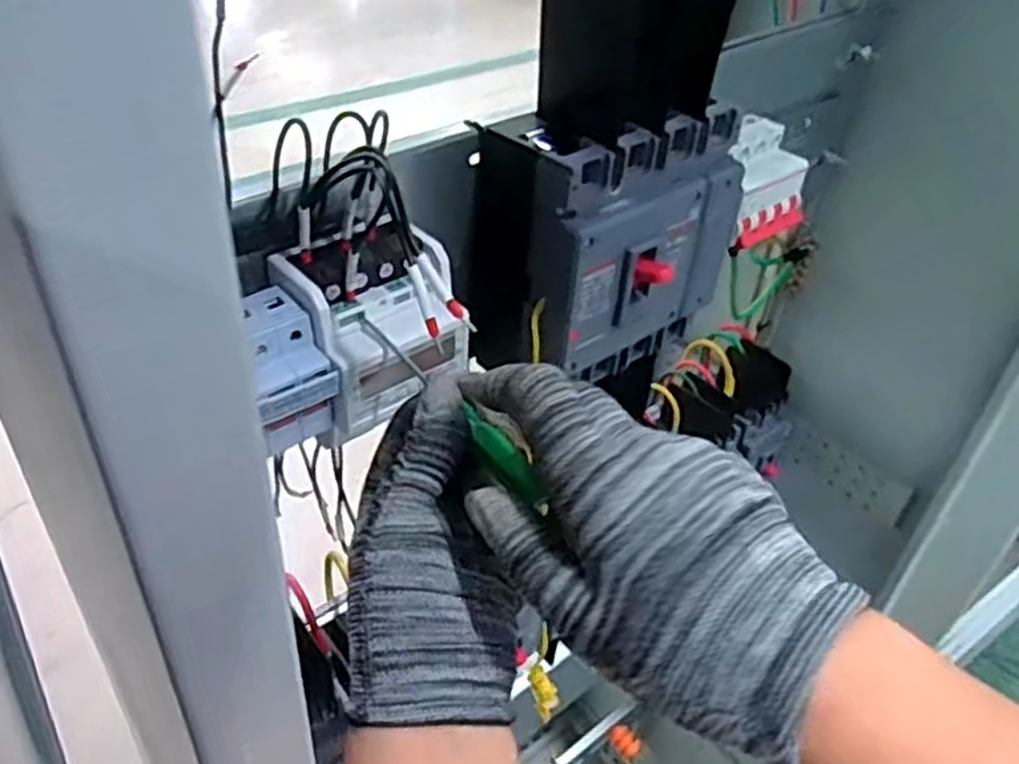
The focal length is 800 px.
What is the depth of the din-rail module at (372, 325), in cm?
40.0
